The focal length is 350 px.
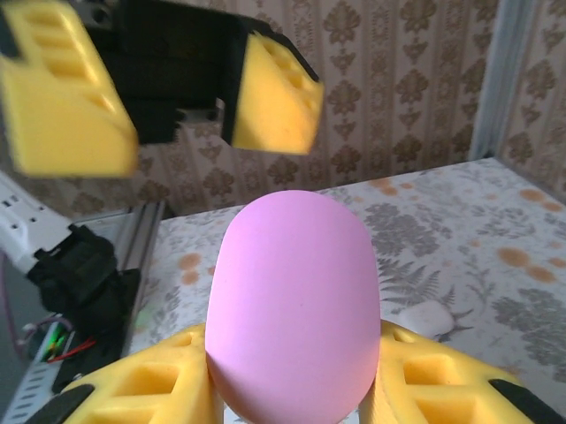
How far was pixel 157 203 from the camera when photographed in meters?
0.742

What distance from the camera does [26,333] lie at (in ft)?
1.594

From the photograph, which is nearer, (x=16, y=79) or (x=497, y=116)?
(x=16, y=79)

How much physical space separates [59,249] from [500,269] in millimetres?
565

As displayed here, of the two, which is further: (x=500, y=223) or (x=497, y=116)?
(x=497, y=116)

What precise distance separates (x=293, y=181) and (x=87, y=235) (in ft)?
1.491

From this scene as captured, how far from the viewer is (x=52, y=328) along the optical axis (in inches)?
19.53

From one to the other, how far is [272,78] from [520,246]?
0.518 m

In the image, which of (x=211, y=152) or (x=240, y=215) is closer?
(x=240, y=215)

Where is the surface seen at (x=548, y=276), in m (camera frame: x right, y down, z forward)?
(0.354, 0.087, 0.459)

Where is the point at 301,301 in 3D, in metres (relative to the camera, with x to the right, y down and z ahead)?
(0.003, 0.020, 0.076)

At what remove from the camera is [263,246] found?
0.276ft

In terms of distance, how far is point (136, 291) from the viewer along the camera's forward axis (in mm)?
531

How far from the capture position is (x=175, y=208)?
769 millimetres

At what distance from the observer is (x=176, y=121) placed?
169 mm

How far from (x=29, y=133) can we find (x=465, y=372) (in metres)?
0.124

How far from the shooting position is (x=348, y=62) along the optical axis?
2.143 ft

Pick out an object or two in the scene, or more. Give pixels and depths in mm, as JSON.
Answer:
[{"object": "charging case", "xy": [292, 300], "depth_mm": 76}]
